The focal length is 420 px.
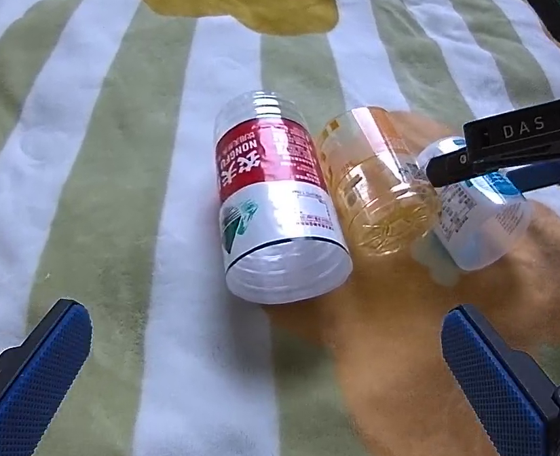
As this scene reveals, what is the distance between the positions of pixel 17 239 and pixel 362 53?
385mm

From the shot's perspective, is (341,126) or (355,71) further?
(355,71)

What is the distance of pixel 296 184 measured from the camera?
0.735 feet

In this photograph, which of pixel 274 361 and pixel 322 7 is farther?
pixel 322 7

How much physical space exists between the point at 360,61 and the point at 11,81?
0.357 meters

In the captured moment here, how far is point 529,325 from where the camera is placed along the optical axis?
0.826 ft

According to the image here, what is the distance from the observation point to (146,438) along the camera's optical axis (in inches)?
7.15

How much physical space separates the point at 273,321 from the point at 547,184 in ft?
0.680

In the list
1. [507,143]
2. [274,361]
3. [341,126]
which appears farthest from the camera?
[341,126]

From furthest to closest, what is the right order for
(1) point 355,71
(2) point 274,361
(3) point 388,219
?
(1) point 355,71
(3) point 388,219
(2) point 274,361

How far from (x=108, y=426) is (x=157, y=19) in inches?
15.68

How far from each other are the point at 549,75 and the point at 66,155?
0.565 m

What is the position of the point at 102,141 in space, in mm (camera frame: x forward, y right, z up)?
(299, -137, 66)

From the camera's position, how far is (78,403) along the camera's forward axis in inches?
7.30

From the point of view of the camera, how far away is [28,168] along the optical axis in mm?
273

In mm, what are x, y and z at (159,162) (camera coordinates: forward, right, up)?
(296, -88, 47)

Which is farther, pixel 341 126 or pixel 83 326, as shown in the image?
pixel 341 126

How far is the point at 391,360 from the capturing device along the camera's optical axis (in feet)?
0.744

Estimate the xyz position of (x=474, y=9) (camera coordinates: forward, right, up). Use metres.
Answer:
(0.511, 0.291, 0.316)

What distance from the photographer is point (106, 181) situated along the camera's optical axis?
27.7 cm

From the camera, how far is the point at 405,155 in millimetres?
261

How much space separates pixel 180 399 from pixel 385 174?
17.5 cm

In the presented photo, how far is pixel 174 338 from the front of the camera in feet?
0.715
